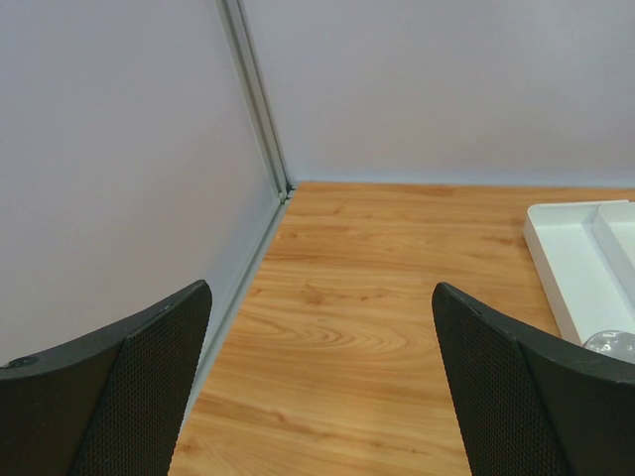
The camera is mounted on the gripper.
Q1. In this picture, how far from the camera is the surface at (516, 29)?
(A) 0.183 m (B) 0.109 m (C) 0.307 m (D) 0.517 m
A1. (D)

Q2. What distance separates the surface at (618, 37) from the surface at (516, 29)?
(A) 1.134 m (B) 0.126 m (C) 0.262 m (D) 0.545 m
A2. (B)

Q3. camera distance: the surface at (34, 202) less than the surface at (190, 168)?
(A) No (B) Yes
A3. (B)

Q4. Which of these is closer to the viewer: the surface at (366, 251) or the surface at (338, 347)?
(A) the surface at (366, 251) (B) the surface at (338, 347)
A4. (B)

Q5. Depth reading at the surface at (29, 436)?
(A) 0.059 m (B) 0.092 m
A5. (A)

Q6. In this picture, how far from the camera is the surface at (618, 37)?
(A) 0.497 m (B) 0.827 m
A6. (A)

